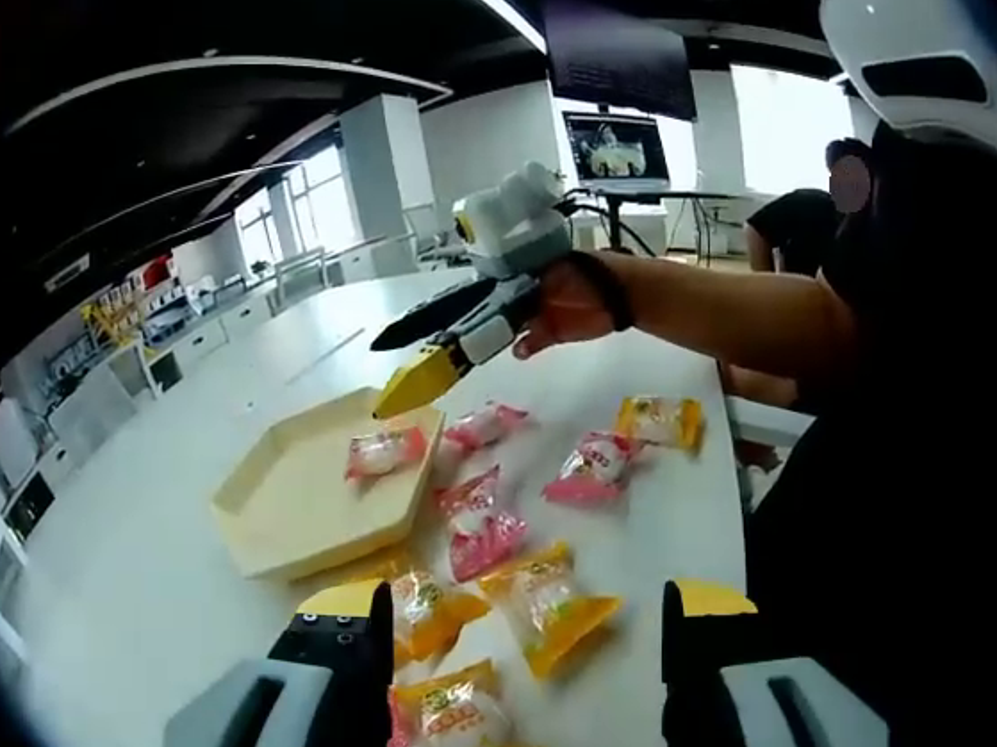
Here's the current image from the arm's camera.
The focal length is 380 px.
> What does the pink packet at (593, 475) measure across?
4cm
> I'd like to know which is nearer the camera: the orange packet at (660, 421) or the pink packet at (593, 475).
the pink packet
